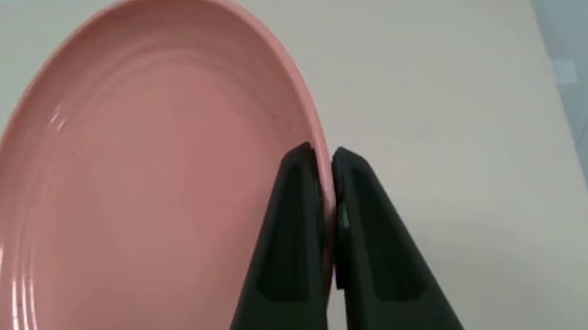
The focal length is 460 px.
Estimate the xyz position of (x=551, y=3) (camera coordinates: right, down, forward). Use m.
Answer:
(0.354, -0.222, 0.637)

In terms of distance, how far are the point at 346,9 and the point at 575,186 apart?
13.31 inches

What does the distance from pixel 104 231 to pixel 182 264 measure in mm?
38

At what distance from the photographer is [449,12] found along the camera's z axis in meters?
0.52

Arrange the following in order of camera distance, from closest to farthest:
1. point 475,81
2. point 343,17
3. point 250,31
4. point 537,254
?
point 250,31 < point 537,254 < point 475,81 < point 343,17

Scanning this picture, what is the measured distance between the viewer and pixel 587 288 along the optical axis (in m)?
0.29

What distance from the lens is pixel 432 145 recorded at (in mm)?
391

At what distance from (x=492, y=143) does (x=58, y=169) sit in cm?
32.5

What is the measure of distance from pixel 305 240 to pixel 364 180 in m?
0.02

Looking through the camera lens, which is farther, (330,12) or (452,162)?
(330,12)

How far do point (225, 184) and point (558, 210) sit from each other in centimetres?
27.6

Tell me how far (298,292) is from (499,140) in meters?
0.35

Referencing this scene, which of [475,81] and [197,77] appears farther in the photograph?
[475,81]

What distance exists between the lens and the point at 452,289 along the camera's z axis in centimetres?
30.3

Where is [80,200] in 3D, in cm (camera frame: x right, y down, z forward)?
(-8.3, 1.4, 17.6)

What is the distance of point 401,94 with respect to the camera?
1.451 ft

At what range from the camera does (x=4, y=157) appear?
0.582 ft

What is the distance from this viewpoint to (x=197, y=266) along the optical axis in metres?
0.15

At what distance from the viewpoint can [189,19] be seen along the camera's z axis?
0.495ft

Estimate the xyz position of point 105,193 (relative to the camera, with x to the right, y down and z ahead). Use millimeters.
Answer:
(-71, 11, 172)

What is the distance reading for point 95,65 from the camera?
16.9 centimetres

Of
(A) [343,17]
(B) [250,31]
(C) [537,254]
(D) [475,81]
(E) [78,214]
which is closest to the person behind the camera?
(B) [250,31]

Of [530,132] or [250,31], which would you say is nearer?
[250,31]
